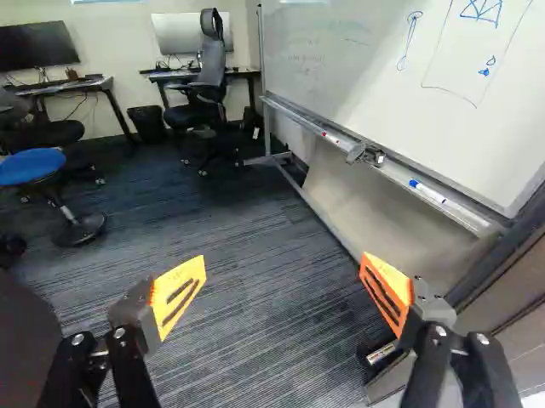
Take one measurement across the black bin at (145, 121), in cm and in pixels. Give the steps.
Actual size ≈ 42.3 cm
Edges: (143, 107), (150, 142)
Size in the image = sqrt((150 - 143)^2 + (142 - 107)^2) = 36 px
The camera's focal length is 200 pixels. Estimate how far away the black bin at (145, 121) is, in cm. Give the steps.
Depth = focal length * actual size / size in the image = 200 * 42.3 / 36 = 235.0 cm
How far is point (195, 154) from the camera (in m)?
2.381
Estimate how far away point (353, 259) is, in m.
1.250
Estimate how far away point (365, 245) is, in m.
1.165
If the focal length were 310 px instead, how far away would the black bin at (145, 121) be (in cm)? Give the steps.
Depth = focal length * actual size / size in the image = 310 * 42.3 / 36 = 364.2 cm
